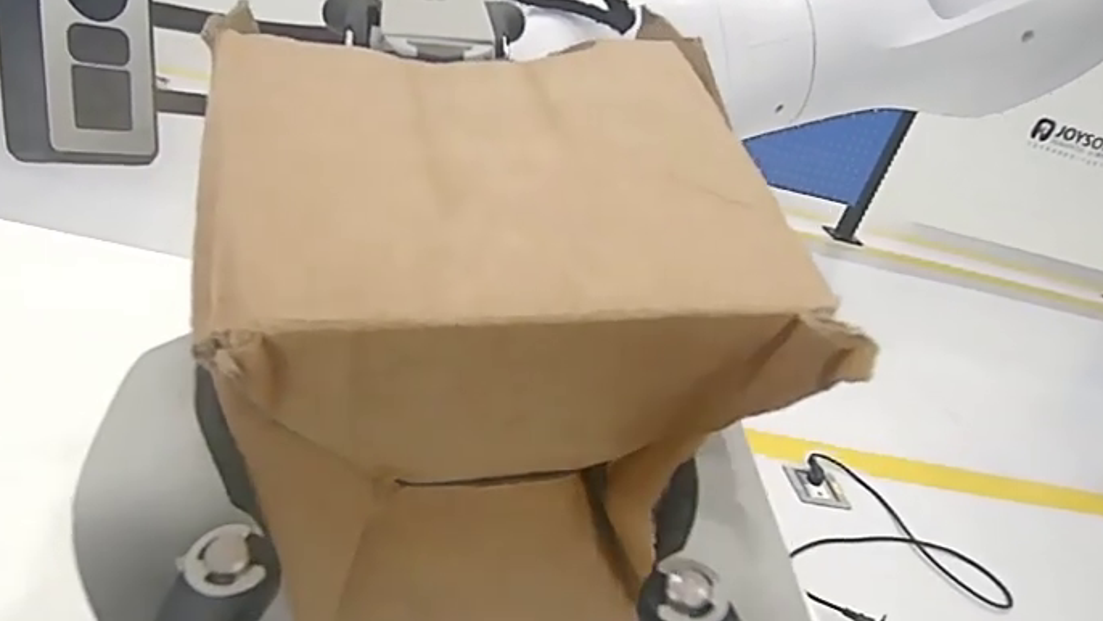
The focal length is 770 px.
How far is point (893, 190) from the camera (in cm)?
320.8
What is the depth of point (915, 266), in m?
3.123
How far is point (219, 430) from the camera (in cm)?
10.3
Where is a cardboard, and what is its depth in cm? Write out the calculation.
Position in the image: (484, 301)
Endpoints: (195, 336), (836, 381)
Size in the image = √((836 − 195)² + (381 − 336)²) = 643 px
True size ≈ 8.0 cm
Distance = focal length × true size ÷ size in the image = 770 × 8.0 ÷ 643 = 9.6 cm
